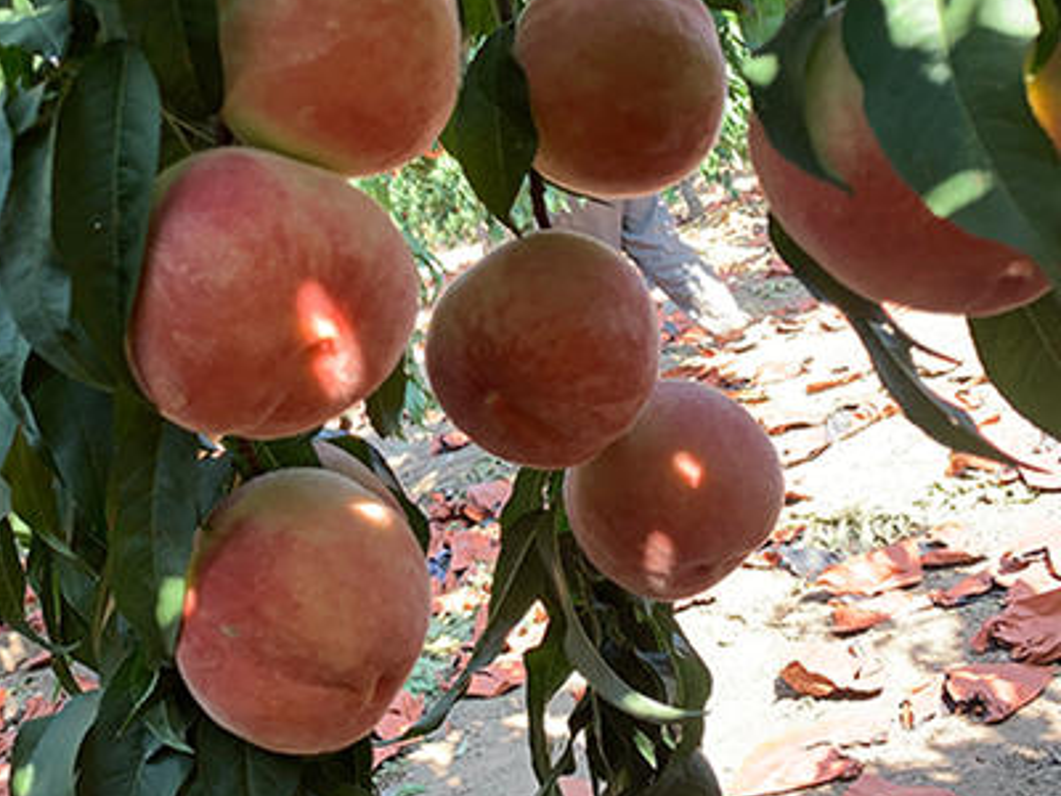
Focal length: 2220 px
The distance from the camera to the ripe peach at 879,208 comes out to 0.62 metres.
Measured from the camera, the green leaf at 104,187 is 0.63 metres away.
In the real scene, the green leaf at 104,187 and point 155,298 are separated by 0.03 metres, point to point.
The picture puts point 155,298 at a depth of 0.63 metres.
Point 924,9 appears at a camera distance of 0.60 metres.
As the crow flies, point 309,269 to the ripe peach at 879,208 is 0.16 metres.
The z-distance from the camera to point 309,269 is 0.64 metres.
